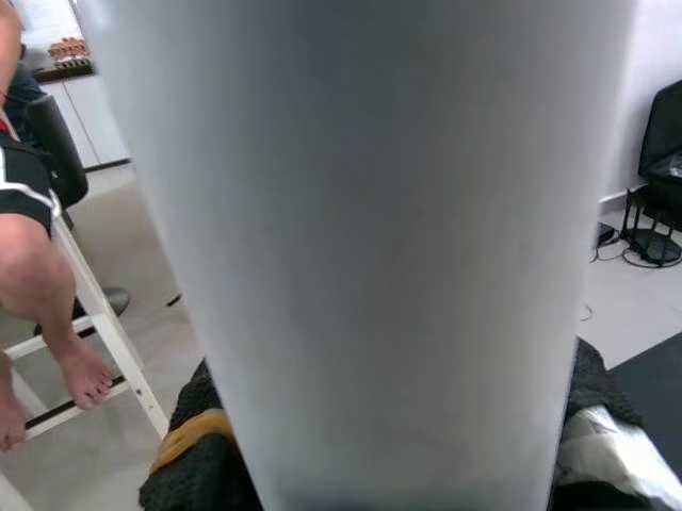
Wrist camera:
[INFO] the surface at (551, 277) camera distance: 6.0 cm.
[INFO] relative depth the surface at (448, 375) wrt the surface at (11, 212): -68.3 cm.
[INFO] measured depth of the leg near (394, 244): 5.9 cm.
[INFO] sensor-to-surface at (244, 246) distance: 6.3 cm.
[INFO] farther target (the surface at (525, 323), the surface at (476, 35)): The surface at (525, 323).
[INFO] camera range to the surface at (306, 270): 6.2 cm.
